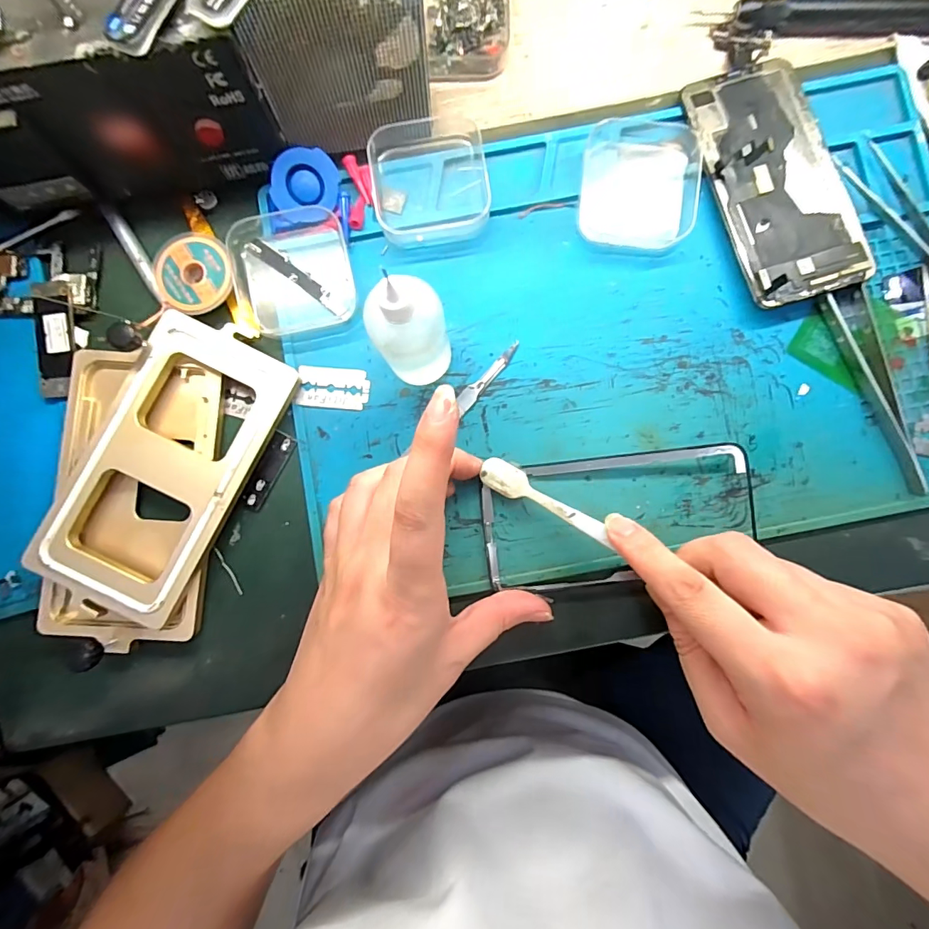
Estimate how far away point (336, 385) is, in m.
0.251
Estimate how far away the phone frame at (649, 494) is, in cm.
24.2
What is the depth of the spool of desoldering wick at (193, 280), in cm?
25.1
